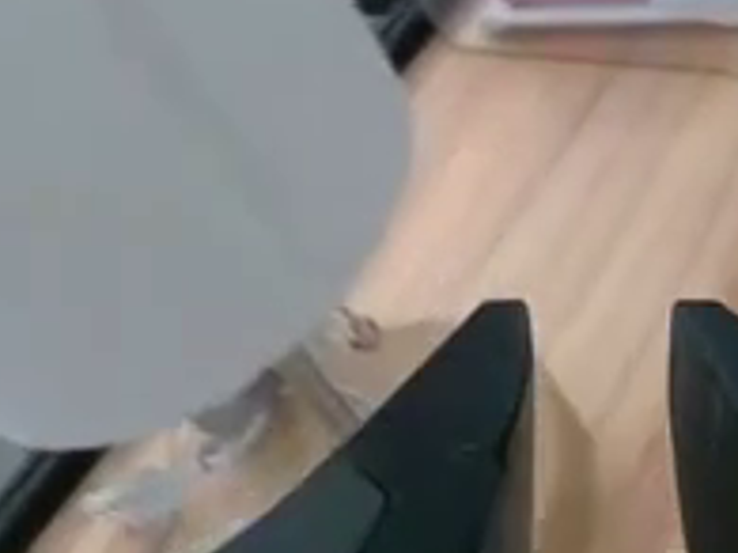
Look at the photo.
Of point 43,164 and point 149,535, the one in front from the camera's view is point 43,164.
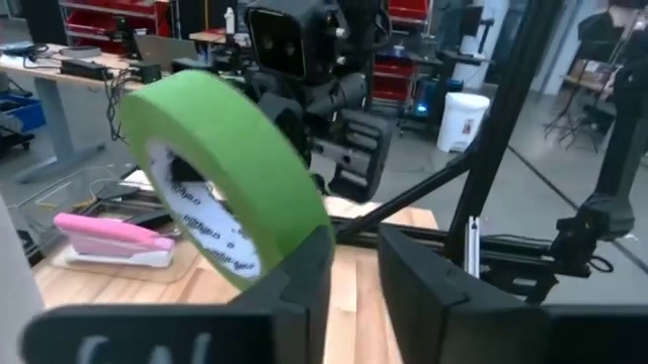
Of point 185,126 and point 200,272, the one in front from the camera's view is point 185,126.
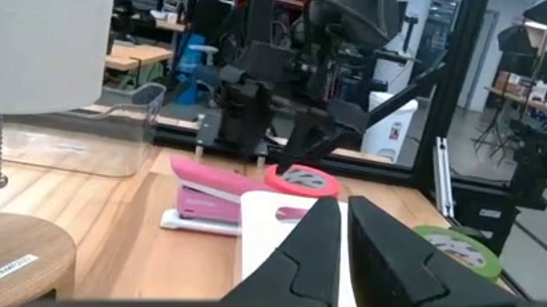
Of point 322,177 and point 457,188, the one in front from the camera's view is point 322,177.
